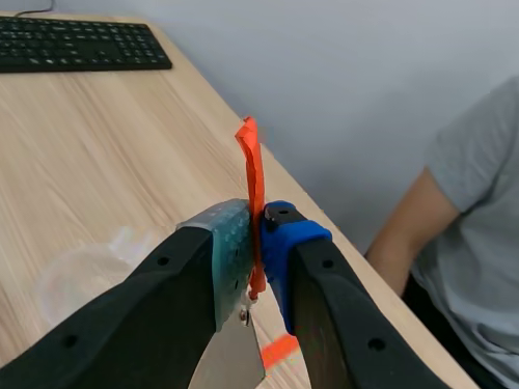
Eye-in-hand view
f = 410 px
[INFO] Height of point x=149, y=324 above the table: 0.320m
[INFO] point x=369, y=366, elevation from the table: 0.342m
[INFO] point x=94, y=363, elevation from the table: 0.328m
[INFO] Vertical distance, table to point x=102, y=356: 0.327m
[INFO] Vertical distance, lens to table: 0.395m
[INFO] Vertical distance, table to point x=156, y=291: 0.323m
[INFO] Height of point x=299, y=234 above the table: 0.323m
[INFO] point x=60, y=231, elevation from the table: 0.000m
